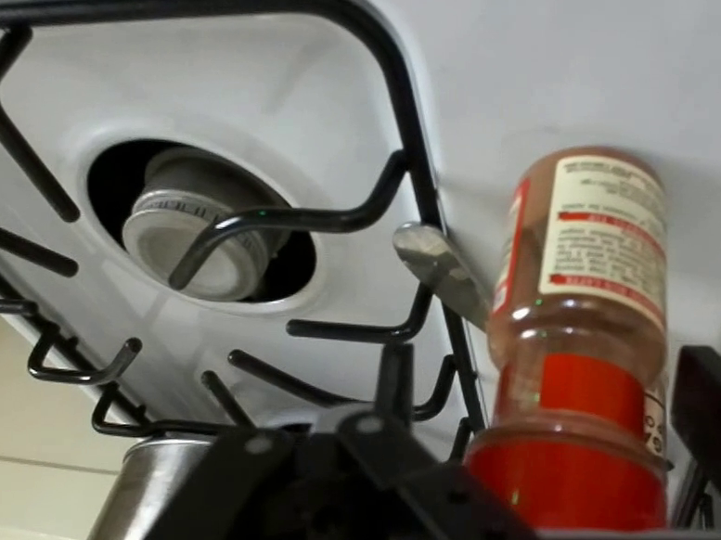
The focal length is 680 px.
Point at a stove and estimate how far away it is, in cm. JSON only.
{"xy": [380, 87], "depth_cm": 19.9}
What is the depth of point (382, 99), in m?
0.202
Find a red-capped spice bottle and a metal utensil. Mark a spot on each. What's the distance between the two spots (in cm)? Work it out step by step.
Red-capped spice bottle: at (562, 456), depth ≈ 13.2 cm
Metal utensil: at (431, 256), depth ≈ 23.4 cm
Gap across the image ≈ 5.2 cm
Depth gap = 23.4 - 13.2 = 10.2 cm
Distance = √(gap across the image² + depth gap²) = √(5.2² + 10.2²) = 11.4 cm
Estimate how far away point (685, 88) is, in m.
0.168
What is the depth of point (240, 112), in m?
0.232
